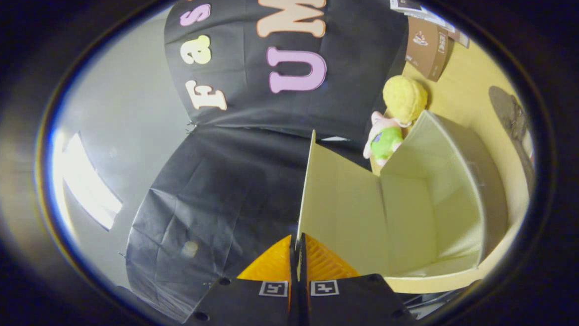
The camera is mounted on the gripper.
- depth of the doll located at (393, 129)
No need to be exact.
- Depth: 49 cm.
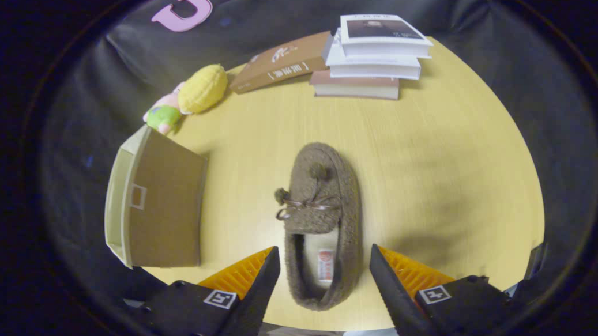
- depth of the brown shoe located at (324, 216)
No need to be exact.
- Depth: 18 cm.
